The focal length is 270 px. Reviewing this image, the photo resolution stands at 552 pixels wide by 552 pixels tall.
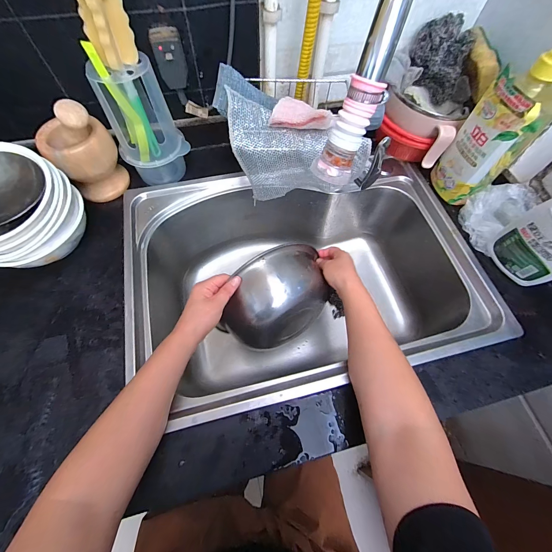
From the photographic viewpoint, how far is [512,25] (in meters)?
0.443

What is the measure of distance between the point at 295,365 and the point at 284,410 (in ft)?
0.714

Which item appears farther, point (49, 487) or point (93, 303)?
point (93, 303)

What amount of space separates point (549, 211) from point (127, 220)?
645mm

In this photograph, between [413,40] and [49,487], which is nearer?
[49,487]

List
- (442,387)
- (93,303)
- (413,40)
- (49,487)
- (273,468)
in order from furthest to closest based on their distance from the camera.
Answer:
(413,40), (93,303), (442,387), (273,468), (49,487)

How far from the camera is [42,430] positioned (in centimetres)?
34.8

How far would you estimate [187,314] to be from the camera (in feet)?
1.235

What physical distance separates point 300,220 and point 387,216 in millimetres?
191

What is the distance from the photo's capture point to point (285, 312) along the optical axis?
1.383ft

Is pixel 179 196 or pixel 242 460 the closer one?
pixel 242 460

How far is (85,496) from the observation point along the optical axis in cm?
24.8

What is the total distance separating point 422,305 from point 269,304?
1.104 ft

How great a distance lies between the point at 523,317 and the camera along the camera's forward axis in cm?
41.9

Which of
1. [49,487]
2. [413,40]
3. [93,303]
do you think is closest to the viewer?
[49,487]

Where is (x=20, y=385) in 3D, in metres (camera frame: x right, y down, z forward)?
(-0.351, 0.150, 0.367)

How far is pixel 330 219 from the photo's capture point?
61.2cm

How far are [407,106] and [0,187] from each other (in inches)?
26.27

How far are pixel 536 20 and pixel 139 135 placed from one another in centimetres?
63.9

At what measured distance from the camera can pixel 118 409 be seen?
0.982ft

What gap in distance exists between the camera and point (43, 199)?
358mm

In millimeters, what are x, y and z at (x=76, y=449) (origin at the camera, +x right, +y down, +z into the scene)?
(-203, 177, 273)

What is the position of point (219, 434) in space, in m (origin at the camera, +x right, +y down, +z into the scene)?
(-0.073, 0.205, 0.346)
